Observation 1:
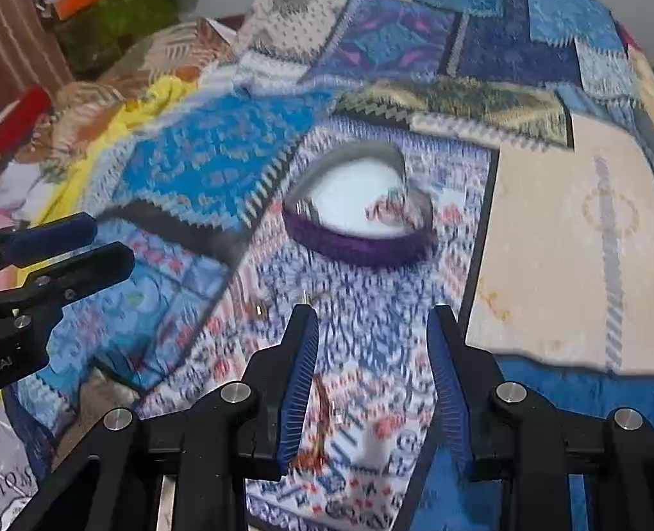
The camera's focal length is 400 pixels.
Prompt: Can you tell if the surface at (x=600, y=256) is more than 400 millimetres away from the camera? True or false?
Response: False

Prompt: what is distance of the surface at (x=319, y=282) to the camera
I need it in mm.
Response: 260 millimetres

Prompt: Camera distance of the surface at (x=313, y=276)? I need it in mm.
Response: 264 millimetres

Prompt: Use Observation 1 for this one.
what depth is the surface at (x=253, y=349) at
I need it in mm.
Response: 239 millimetres

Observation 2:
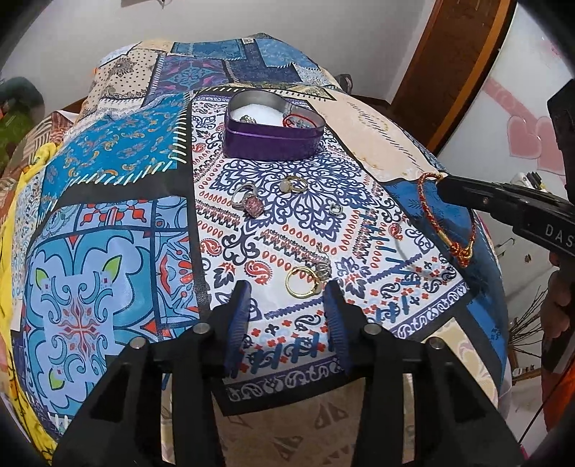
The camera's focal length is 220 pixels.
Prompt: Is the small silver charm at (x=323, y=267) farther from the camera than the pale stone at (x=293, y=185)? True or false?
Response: False

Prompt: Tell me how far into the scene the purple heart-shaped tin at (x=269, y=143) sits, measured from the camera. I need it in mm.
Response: 172 millimetres

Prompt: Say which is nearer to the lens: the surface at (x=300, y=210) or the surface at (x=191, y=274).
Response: The surface at (x=191, y=274)

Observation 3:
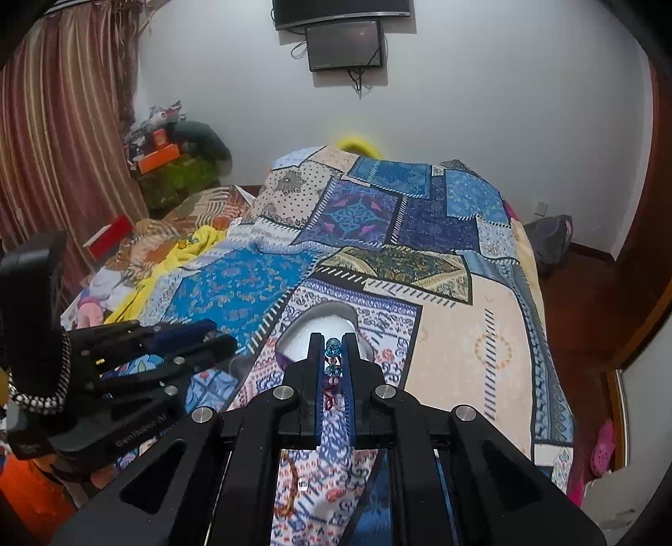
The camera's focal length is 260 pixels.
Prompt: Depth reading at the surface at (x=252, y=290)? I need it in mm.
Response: 384 millimetres

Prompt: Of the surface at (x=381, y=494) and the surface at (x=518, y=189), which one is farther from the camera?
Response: The surface at (x=518, y=189)

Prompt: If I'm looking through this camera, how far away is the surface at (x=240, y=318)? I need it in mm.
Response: 339 millimetres

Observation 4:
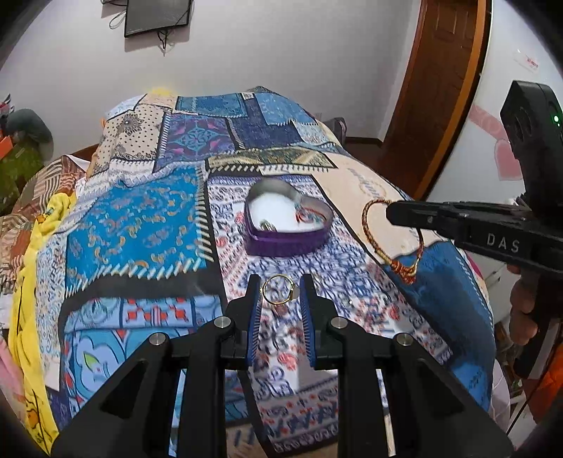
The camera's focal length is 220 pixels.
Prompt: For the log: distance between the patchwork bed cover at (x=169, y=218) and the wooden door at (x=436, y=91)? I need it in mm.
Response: 2021 millimetres

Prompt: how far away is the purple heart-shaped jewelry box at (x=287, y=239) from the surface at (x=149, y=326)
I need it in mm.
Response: 145 millimetres

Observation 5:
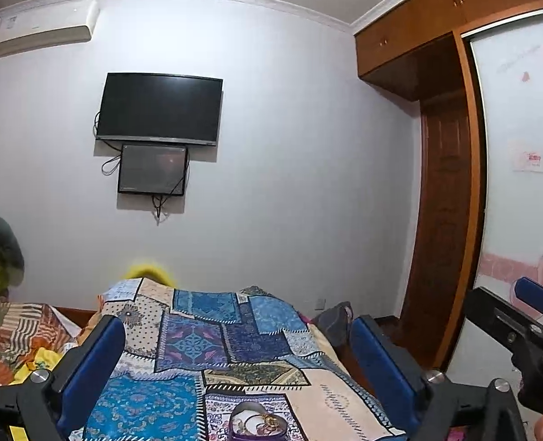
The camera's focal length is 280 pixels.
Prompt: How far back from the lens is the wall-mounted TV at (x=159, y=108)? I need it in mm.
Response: 1404 millimetres

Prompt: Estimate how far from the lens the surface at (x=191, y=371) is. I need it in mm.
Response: 577 millimetres

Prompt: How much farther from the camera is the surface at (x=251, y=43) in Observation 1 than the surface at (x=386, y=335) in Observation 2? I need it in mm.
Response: 498 millimetres

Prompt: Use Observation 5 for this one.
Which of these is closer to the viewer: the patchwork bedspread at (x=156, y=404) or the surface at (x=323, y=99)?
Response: The patchwork bedspread at (x=156, y=404)

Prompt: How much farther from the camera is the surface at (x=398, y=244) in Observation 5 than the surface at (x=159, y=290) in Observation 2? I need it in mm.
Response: 2060 millimetres

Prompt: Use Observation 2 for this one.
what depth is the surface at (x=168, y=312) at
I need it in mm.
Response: 108 millimetres

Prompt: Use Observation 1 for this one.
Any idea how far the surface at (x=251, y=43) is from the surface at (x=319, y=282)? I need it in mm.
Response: 495 millimetres

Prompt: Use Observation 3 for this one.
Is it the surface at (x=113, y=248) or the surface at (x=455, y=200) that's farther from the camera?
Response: The surface at (x=113, y=248)

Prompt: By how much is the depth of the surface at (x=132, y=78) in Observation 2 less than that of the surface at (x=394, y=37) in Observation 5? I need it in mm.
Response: 1110 millimetres

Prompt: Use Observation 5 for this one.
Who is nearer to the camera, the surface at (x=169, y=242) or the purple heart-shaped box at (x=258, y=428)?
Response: The purple heart-shaped box at (x=258, y=428)

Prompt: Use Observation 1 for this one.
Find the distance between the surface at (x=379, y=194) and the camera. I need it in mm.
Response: 273 millimetres

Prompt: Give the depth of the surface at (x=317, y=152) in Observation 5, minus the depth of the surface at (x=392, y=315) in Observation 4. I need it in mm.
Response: 1665 millimetres

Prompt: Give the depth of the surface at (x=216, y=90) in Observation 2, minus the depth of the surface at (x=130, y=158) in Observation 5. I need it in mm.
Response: -1125 millimetres

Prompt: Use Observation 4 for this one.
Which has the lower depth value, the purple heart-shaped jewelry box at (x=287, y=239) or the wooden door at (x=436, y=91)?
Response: The purple heart-shaped jewelry box

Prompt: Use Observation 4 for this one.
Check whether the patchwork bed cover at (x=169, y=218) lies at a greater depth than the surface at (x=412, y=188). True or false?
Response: False

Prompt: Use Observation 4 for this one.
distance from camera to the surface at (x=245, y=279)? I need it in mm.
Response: 197 millimetres

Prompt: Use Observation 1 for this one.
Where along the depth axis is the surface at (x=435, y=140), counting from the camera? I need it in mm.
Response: 327 millimetres

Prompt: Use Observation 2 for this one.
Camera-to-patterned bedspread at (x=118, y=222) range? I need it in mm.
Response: 119 millimetres

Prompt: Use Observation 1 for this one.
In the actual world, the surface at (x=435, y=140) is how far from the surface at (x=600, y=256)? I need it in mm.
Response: 173 millimetres

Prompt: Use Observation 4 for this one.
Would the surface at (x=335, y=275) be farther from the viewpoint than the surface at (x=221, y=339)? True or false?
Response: True

